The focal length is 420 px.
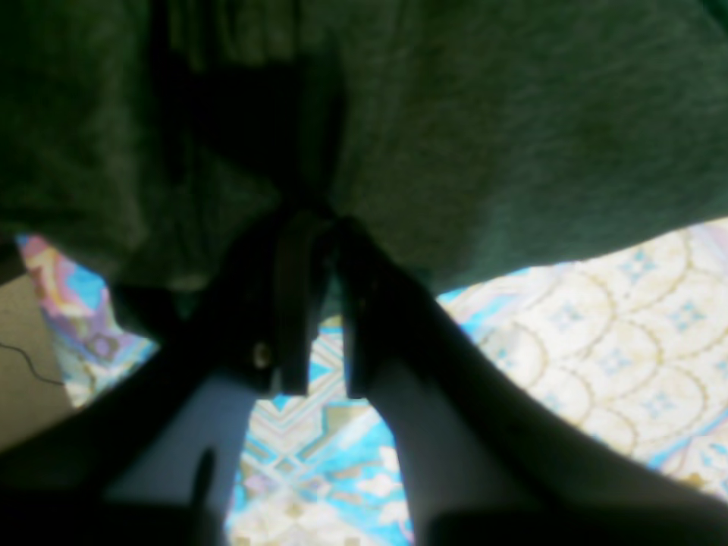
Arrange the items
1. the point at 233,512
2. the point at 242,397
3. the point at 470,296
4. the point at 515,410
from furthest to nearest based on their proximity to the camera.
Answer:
1. the point at 233,512
2. the point at 470,296
3. the point at 242,397
4. the point at 515,410

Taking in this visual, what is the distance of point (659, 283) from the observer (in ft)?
0.509

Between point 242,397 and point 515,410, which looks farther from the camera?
point 242,397

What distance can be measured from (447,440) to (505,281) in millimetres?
98

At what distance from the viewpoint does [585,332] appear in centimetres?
16.1

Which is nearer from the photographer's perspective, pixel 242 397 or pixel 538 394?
pixel 242 397

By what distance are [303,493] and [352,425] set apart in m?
0.044

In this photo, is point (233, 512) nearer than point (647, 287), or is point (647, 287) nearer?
point (647, 287)

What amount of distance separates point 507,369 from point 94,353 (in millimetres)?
159

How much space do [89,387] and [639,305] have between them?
0.687 feet

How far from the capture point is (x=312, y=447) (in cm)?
17.6

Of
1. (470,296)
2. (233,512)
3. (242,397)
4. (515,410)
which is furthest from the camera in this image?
(233,512)

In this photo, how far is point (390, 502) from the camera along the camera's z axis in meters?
0.189

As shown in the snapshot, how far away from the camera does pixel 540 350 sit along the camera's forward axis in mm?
163

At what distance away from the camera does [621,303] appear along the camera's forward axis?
6.20 inches

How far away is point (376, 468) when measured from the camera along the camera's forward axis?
181mm

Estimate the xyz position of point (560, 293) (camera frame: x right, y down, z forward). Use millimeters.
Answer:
(68, 7, 155)

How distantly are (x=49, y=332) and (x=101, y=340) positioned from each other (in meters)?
0.020

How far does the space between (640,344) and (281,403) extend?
0.449 ft

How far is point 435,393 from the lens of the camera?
67 millimetres

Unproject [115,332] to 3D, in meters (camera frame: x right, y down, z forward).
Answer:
(-0.094, 0.023, 0.148)

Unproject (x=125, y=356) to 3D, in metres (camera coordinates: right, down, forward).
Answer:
(-0.093, 0.033, 0.152)

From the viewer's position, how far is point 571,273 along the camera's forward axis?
152 mm
